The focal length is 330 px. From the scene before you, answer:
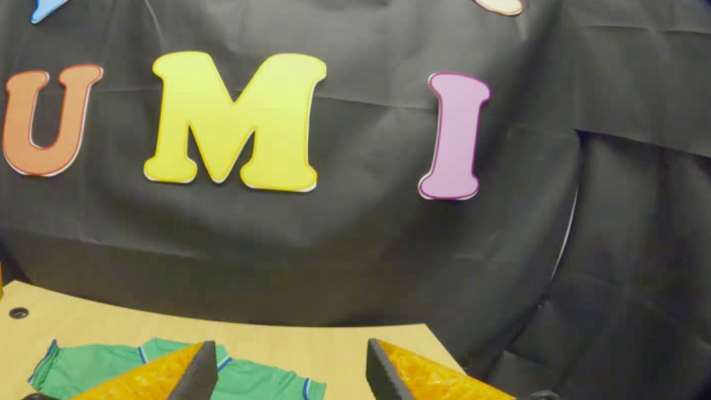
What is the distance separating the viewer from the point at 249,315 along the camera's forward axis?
662 mm

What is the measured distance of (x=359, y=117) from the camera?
2.073 feet

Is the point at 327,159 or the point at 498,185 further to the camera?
the point at 498,185

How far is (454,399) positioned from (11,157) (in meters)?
0.905

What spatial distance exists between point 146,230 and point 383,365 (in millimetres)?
619

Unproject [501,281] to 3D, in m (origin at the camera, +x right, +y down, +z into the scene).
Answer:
(0.399, 0.236, 0.784)

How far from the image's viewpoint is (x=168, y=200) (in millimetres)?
561

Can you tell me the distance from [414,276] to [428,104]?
16.95 inches

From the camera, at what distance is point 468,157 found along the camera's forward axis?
2.266 ft

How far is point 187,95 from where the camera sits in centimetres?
54.4

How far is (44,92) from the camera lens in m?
0.436

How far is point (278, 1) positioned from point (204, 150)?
1.329 feet

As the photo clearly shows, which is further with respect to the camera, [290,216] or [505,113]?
[505,113]

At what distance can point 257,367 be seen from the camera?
511mm

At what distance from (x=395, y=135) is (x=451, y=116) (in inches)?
5.69

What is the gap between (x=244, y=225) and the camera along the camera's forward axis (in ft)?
1.987

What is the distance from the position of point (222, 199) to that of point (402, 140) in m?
0.383

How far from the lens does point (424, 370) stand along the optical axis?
0.113 meters

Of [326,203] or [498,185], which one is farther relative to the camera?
[498,185]

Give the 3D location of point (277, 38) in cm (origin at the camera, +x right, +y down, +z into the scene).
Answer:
(-14.3, -37.5, 57.6)

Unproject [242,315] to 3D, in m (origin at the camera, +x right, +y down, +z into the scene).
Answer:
(-0.244, 0.298, 0.658)
